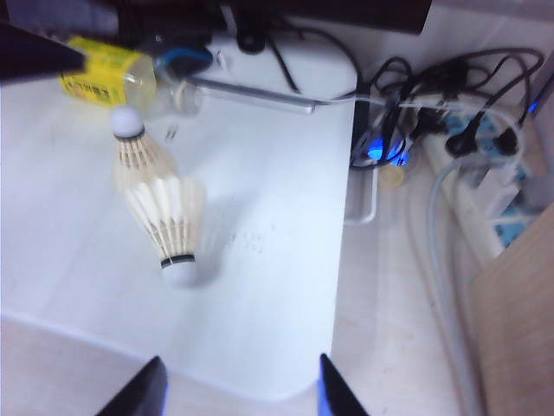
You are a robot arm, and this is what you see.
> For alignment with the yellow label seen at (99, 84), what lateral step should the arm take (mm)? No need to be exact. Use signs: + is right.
-188
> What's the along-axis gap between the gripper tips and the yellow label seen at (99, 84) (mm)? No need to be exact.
350
